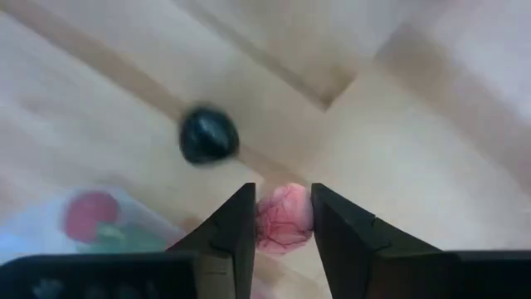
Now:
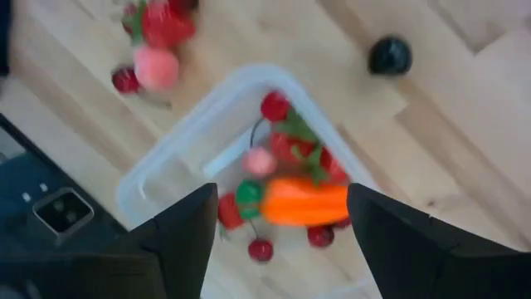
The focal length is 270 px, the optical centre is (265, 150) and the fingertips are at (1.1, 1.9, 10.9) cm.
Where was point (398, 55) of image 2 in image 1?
[214, 133]
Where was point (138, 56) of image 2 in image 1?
out of view
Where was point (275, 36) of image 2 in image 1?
[55, 118]
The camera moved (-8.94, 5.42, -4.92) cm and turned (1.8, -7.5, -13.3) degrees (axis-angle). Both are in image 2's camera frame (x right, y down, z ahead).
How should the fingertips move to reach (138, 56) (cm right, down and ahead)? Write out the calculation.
Match in image 1: out of view, so can't triangulate
Depth by eye ≈ 19.8 cm
Right of the camera = (x - centre x) × depth / focal length = (138 - 265) × 19.8 / 270 = -9.3 cm
Down from the camera = (y - centre y) × depth / focal length = (56 - 150) × 19.8 / 270 = -6.9 cm
Offset = (right, down, depth) - fingertips = (-9.3, -6.9, 19.8) - (1.1, 1.9, 10.9) = (-10.4, -8.8, 8.9) cm
Between the fingers? no
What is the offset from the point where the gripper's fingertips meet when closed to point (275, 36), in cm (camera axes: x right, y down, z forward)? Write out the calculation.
Match in image 1: (55, 118)
Lens distortion: small
Without the rotation = (55, 118) rotated by (-1.8, 7.5, 13.3) degrees = (118, 89)
Disparity in x = 118 - 275 = -157 px
Pixels from centre = 118 - 265 = -147 px
Depth = (focal length × move right - pixels from centre × move ahead) / disparity = (270 × (-8.94) - (-147) × (-4.92)) / (-157) = (-2413.8 - 723.24) / (-157) = -3137.04 / (-157) = 20.0 cm
Right of the camera = (x - centre x) × depth / focal length = (275 - 265) × 20.0 / 270 = 0.7 cm
Down from the camera = (y - centre y) × depth / focal length = (36 - 150) × 20.0 / 270 = -8.4 cm
Offset = (right, down, depth) - fingertips = (0.7, -8.4, 20.0) - (1.1, 1.9, 10.9) = (-0.4, -10.3, 9.1) cm
Between the fingers? no
